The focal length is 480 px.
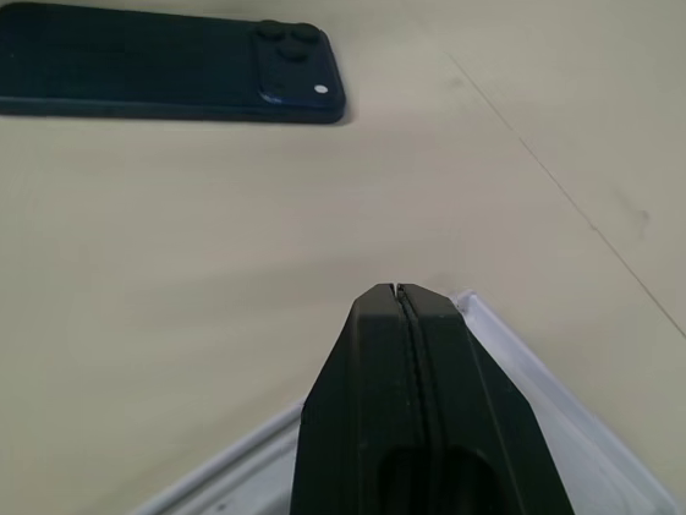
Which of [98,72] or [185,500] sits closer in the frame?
[185,500]

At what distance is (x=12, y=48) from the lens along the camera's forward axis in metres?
0.219

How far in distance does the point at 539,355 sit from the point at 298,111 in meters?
0.154

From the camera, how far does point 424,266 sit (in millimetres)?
199

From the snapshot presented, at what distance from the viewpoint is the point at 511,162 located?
255 millimetres

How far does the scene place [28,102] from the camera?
20.4 centimetres

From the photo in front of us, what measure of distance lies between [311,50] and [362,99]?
0.037m

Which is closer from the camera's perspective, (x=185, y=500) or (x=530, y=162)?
(x=185, y=500)

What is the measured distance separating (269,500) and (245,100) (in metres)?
0.171

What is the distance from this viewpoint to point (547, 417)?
0.164m

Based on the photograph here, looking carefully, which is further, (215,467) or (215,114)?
(215,114)

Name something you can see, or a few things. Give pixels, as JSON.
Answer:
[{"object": "phone", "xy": [153, 80]}]

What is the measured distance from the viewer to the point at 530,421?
0.063 meters

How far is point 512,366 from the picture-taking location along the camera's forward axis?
0.177 meters

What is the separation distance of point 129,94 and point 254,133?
0.057m

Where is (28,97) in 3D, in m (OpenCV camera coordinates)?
(-0.131, -0.067, 0.203)

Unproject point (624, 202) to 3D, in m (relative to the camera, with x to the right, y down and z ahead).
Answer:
(0.149, -0.029, 0.252)

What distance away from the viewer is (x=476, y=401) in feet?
0.204
